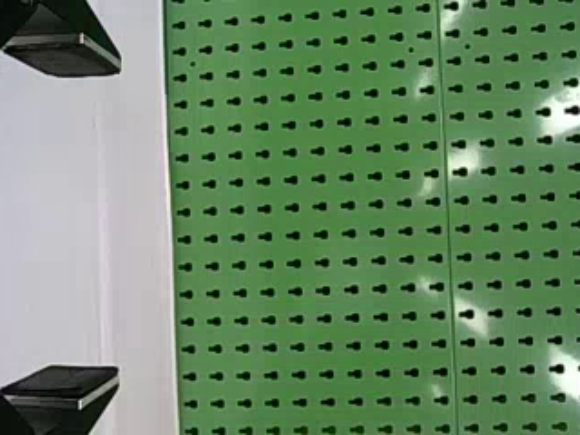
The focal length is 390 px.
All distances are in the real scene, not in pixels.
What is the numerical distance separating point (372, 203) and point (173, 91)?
41.9 centimetres

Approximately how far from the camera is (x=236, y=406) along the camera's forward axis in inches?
27.26

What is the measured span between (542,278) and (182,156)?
26.47 inches

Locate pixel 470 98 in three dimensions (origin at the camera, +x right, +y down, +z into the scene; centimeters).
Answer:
(31.7, -20.9, 67.1)

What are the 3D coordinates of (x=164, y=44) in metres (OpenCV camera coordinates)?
(-0.230, -0.318, 0.729)

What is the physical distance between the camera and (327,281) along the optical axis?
68.6 cm

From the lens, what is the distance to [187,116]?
2.392ft

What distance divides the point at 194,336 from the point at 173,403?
0.117m

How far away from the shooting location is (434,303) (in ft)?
2.176

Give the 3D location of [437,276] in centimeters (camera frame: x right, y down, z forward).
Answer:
(25.7, 10.2, 66.5)

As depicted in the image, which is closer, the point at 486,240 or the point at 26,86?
the point at 26,86

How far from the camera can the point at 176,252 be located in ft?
2.370

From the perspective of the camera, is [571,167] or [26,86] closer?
[26,86]

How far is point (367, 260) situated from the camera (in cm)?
68.0

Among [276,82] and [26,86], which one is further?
[276,82]

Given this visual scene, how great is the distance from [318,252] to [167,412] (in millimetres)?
371

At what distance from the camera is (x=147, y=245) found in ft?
2.107

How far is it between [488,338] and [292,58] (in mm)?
600

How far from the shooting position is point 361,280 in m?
0.680

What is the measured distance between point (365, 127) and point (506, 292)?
377 millimetres

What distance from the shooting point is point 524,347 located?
2.104 ft
